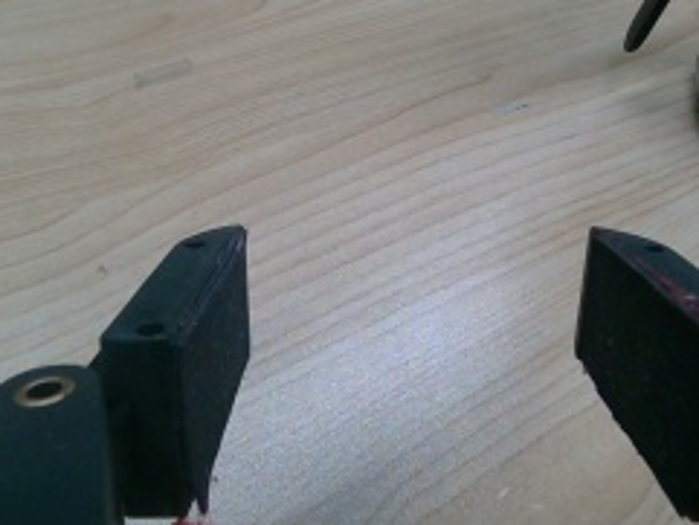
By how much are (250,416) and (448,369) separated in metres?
0.05

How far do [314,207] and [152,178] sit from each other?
0.05 meters

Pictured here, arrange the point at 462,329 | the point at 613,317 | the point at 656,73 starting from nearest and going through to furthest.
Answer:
the point at 613,317, the point at 462,329, the point at 656,73

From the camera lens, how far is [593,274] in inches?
3.84

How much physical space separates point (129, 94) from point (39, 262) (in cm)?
7.8

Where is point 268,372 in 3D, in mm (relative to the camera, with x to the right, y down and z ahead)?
(-19, 26, 148)

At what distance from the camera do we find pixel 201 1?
263mm

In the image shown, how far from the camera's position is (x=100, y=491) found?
5.3 centimetres

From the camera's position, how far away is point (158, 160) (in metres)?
0.19

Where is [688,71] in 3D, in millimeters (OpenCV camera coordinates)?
(141, -80, 256)

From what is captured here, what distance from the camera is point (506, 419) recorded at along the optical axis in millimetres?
145

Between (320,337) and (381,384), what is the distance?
0.063 feet

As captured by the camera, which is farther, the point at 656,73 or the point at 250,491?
the point at 656,73

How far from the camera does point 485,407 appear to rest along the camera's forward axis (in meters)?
0.15

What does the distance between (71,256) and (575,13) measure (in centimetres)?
24.0

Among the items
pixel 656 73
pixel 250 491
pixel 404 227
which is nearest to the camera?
pixel 250 491

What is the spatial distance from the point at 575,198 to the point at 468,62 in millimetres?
81

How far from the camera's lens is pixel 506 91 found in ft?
0.77

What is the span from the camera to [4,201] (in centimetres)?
17.8

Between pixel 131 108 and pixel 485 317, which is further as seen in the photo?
pixel 131 108

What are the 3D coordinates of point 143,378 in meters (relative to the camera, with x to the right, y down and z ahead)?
(-0.023, 0.013, 0.070)

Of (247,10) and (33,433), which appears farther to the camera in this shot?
(247,10)

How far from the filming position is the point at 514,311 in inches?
6.50
